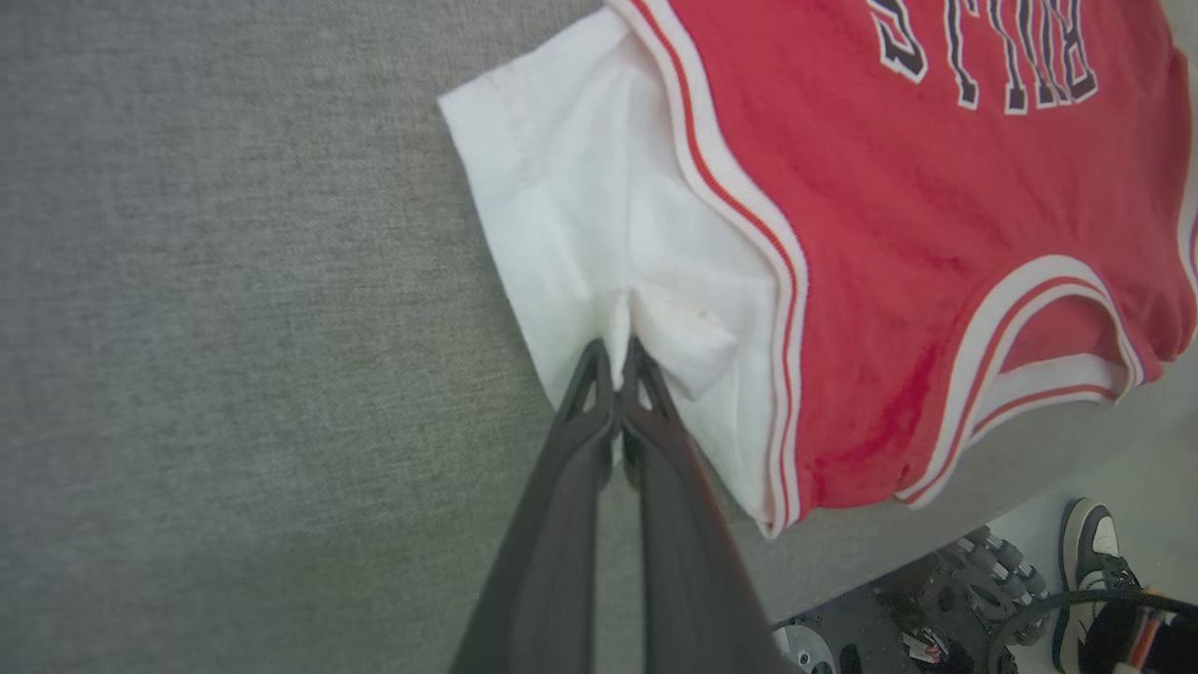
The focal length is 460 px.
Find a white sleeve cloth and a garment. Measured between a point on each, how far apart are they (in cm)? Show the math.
White sleeve cloth: at (625, 263), depth ≈ 11.5 cm
Garment: at (871, 195), depth ≈ 14.7 cm
Offset across the image ≈ 8.7 cm
Depth offset = 14.7 − 11.5 = 3.2 cm
Distance = √(offset across the image² + depth offset²) = √(8.7² + 3.2²) = 9.3 cm
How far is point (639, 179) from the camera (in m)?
0.12
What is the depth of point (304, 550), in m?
0.10
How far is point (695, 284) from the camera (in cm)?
12.2
